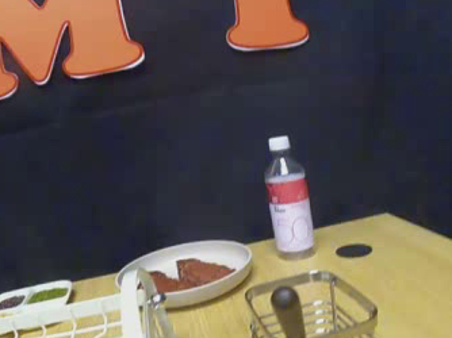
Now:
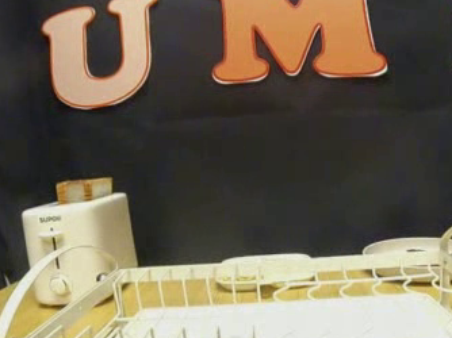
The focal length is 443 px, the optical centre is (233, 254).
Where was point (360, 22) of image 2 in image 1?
[112, 10]
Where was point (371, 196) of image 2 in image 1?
[142, 201]
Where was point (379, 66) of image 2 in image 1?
[135, 56]
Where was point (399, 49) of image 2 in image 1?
[159, 32]
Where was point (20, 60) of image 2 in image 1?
out of view
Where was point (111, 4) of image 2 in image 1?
out of view
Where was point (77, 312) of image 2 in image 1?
out of view
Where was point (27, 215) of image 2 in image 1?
out of view
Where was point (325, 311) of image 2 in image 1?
out of view
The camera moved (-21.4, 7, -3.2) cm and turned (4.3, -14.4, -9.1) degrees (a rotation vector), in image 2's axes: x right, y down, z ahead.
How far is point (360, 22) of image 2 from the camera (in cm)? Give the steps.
In image 1: (112, 10)
Lens distortion: too large to triangulate
Depth ≈ 73.1 cm
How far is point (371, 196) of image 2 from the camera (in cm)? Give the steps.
In image 1: (142, 201)
Lens distortion: too large to triangulate
Depth ≈ 81.4 cm
